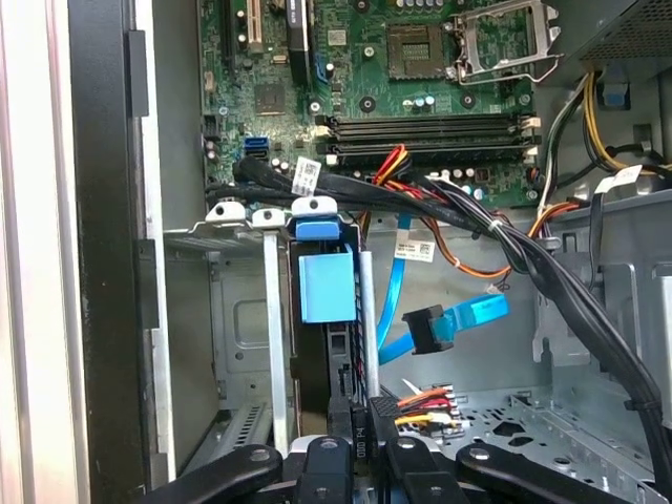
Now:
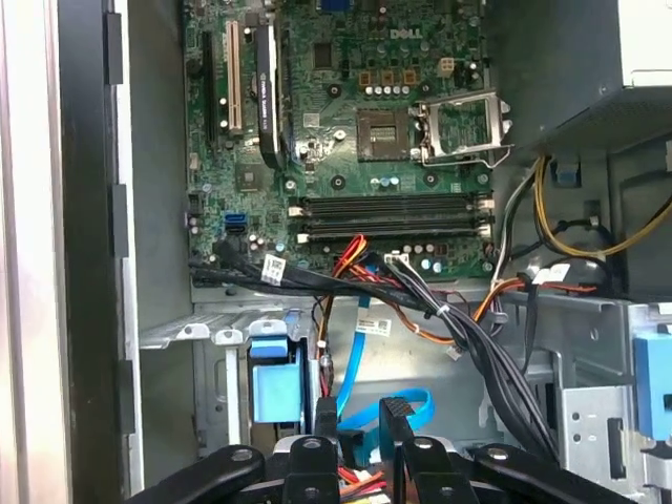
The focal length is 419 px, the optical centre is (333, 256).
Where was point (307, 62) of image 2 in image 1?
out of view
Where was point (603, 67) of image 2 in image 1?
out of view
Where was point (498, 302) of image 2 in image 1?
[547, 230]
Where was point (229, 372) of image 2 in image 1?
[268, 265]
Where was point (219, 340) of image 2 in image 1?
[257, 222]
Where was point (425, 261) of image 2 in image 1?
[466, 187]
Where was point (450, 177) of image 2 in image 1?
[489, 98]
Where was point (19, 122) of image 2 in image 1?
[14, 45]
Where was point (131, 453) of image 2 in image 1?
[155, 352]
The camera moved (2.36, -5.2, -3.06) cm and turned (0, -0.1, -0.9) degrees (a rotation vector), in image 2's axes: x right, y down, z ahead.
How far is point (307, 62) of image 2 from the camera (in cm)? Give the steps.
Same point in image 1: out of view, so can't triangulate
Depth by eye: about 33.9 cm
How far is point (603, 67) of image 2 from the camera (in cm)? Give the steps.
Same point in image 1: out of view, so can't triangulate
Depth by eye: about 21.6 cm
